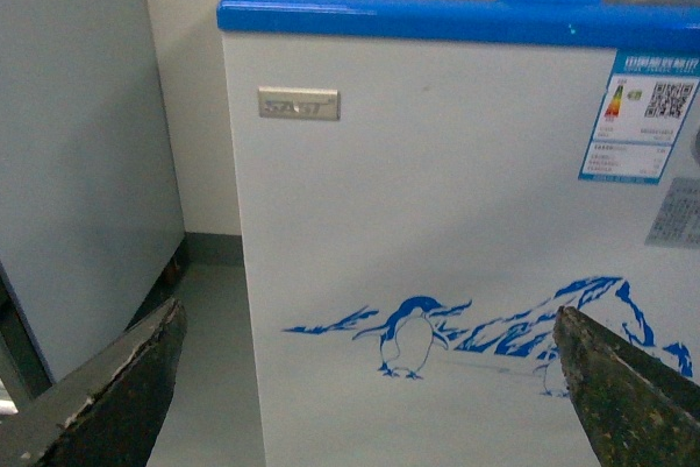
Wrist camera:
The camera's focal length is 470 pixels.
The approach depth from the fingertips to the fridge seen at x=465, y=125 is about 29.9 cm.
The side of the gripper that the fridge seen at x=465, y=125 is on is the right.
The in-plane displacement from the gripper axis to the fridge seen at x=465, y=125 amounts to 10.7 cm right and 5.4 cm down.
